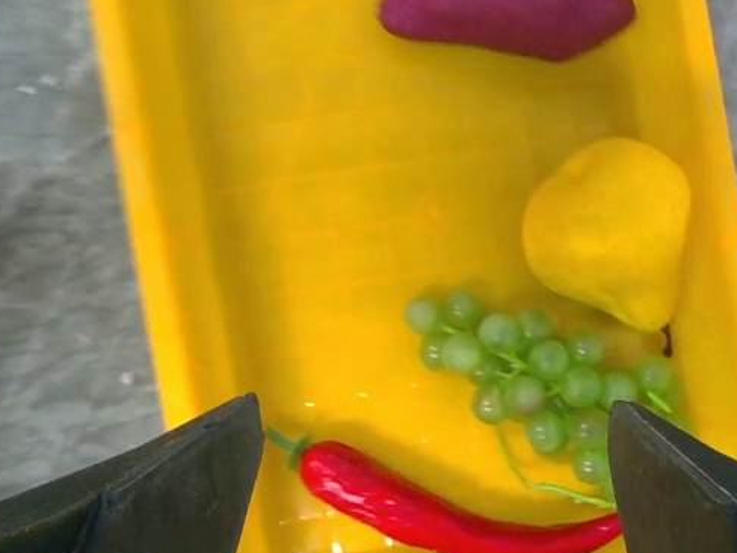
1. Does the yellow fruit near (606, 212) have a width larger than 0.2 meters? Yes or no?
no
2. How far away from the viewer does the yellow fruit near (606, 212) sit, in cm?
Depth: 26.7 centimeters.
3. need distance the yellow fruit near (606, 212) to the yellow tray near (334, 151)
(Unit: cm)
My estimate is 13.7 centimeters.
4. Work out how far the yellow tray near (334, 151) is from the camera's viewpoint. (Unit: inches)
About 12.6 inches.
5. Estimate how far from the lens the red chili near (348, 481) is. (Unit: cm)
Its depth is about 29.2 centimeters.
